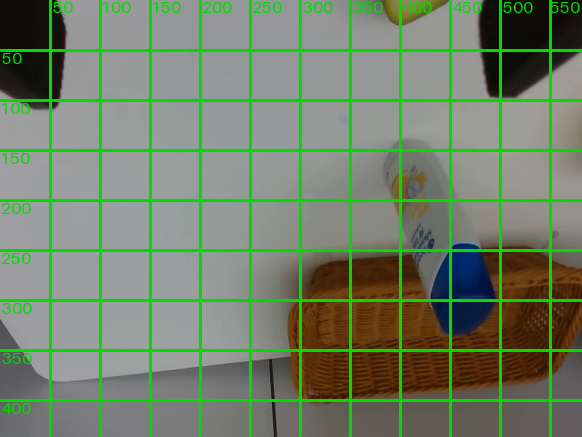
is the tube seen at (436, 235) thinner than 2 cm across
No
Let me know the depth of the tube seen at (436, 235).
Approximately 38.8 cm
